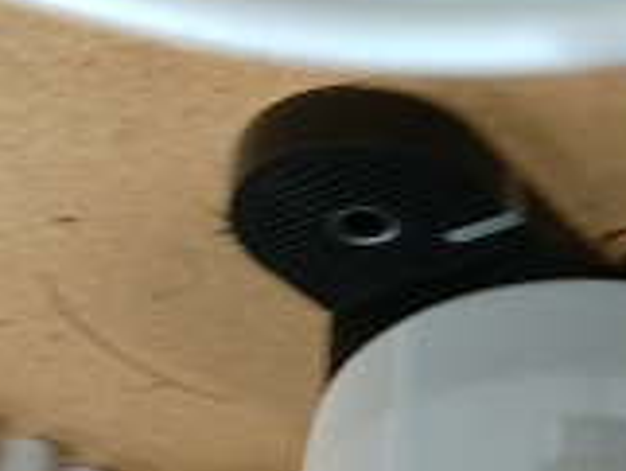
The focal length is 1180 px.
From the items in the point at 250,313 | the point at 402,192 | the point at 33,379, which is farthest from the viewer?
the point at 33,379

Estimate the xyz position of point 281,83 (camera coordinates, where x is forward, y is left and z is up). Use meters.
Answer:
(0.487, 0.012, 0.061)

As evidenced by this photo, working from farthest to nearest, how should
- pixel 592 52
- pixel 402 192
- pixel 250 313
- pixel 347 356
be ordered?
pixel 250 313
pixel 347 356
pixel 402 192
pixel 592 52

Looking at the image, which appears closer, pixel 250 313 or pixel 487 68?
pixel 487 68

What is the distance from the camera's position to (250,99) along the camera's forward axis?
0.497 meters

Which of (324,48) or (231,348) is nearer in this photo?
(324,48)

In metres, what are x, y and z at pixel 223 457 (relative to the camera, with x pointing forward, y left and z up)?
(0.800, 0.059, -0.147)

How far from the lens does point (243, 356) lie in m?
0.682

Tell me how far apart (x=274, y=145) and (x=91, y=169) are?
105mm

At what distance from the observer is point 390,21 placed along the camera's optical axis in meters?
0.190

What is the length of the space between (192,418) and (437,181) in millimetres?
329

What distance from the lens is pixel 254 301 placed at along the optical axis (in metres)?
0.631

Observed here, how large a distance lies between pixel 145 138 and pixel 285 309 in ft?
0.487

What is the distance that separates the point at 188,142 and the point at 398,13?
13.44 inches

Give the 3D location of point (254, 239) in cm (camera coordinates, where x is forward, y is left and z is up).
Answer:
(52.7, 2.5, -0.2)

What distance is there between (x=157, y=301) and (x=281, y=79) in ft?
0.641

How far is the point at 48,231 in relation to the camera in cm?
59.1

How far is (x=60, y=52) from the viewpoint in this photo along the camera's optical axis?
19.08 inches

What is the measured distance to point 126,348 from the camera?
683 mm

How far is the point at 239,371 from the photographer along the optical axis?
2.293 ft

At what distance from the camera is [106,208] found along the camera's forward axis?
57.1cm

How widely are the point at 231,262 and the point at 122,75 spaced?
139 millimetres

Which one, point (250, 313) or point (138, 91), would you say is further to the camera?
point (250, 313)
